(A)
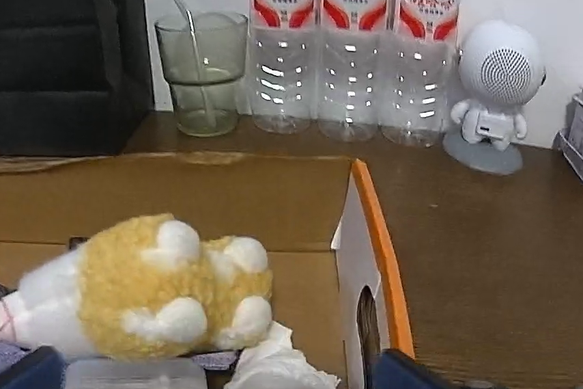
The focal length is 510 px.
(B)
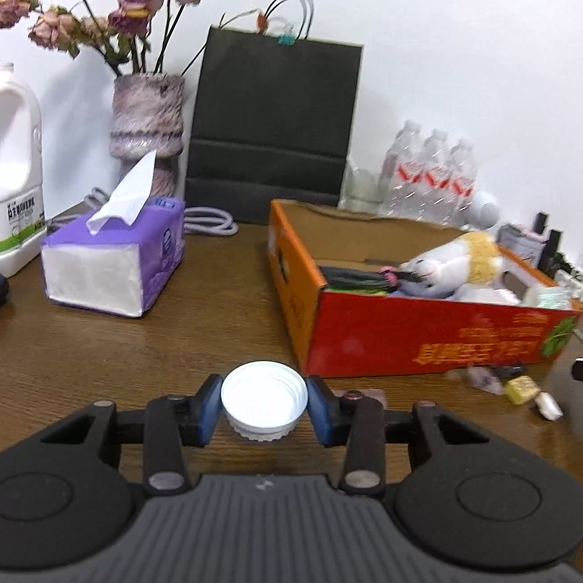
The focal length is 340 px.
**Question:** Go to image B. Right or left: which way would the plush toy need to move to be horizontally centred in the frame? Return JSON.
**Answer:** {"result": "left"}

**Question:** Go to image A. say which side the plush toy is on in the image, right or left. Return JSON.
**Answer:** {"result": "left"}

